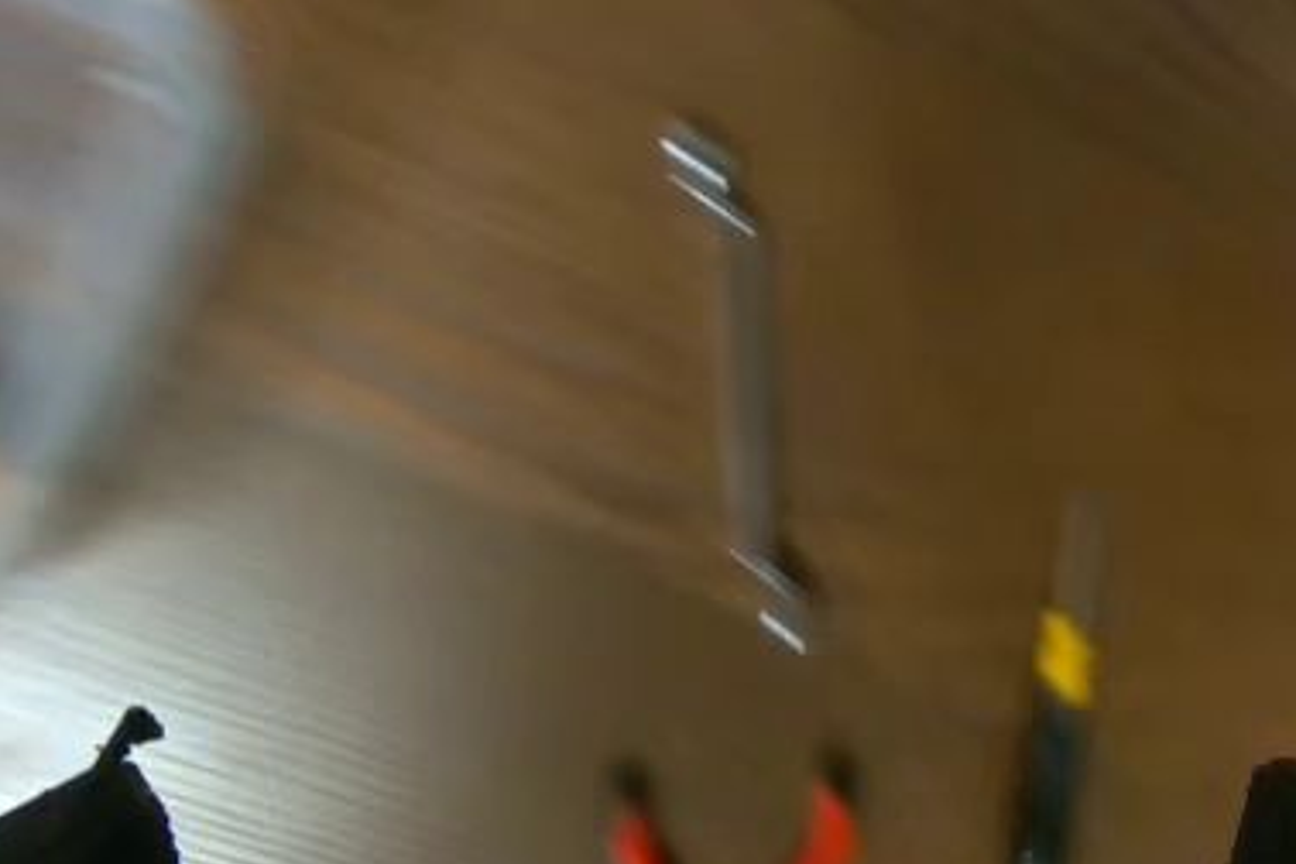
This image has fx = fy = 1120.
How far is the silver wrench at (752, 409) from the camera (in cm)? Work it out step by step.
True size: about 16.8 cm
Endpoints: (706, 134), (792, 645)
Size in the image = sqrt((792 - 706)^2 + (645 - 134)^2) = 518 px
Distance from the camera = focal length * true size / size in the image = 1120 * 16.8 / 518 = 36.3 cm
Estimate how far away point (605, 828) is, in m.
0.37
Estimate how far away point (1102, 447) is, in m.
0.38
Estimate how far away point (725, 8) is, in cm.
35.0
